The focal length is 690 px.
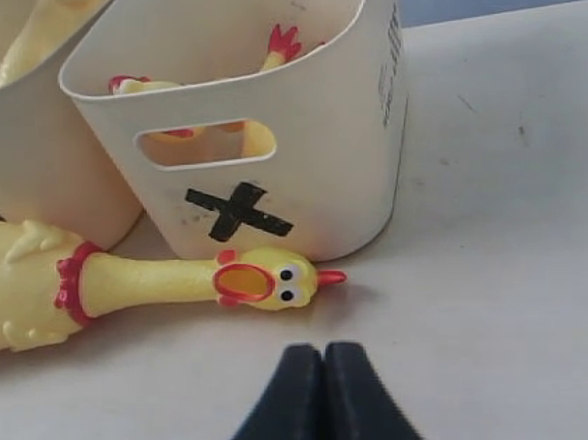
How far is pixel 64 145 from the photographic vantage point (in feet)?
1.44

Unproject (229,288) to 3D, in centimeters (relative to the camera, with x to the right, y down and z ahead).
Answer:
(-3.6, 3.9, 39.1)

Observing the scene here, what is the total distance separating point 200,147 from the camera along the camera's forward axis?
16.35 inches

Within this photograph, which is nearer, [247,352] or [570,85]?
[247,352]

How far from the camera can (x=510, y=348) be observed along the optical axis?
34.2cm

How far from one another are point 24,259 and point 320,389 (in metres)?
0.36

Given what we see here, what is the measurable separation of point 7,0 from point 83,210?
9.97 inches

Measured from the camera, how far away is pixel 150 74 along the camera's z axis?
47.7 centimetres

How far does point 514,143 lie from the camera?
461 millimetres

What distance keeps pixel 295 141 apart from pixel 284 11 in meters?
0.24

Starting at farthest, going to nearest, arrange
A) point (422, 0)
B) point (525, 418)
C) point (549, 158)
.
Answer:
point (422, 0) → point (549, 158) → point (525, 418)

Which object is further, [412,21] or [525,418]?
[412,21]

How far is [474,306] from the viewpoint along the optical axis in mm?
368

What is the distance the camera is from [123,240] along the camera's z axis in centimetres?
50.6

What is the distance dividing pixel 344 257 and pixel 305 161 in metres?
0.09

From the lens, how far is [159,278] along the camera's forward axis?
1.337ft

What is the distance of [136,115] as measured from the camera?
35.6 cm

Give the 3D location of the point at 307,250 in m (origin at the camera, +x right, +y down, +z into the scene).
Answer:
(0.009, 0.019, 0.416)

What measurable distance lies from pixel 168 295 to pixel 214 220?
0.05 m

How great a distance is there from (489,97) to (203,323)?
271 mm

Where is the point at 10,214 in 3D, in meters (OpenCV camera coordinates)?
(-0.183, -0.004, 0.456)

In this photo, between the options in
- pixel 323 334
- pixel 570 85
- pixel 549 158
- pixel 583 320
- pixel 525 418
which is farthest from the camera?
pixel 570 85

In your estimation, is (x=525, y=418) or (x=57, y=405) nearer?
(x=525, y=418)
